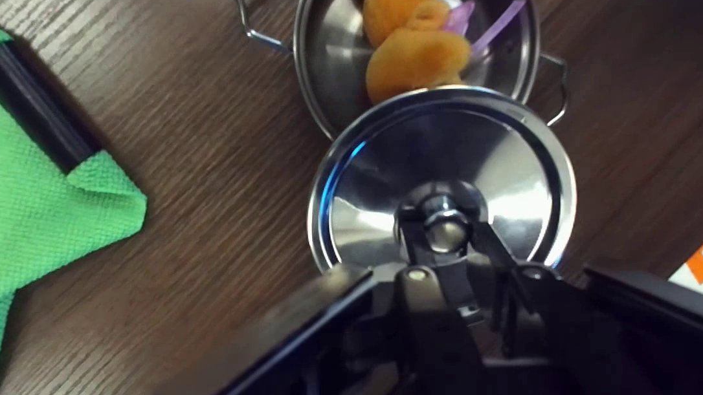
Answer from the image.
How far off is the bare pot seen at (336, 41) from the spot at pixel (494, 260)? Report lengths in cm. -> 12
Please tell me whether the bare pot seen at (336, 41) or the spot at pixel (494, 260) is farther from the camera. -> bare pot seen at (336, 41)
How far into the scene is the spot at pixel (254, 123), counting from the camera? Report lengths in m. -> 0.21
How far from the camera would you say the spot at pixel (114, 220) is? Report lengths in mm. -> 198
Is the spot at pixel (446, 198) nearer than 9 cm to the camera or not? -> No.
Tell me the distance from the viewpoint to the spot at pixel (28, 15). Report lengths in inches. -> 7
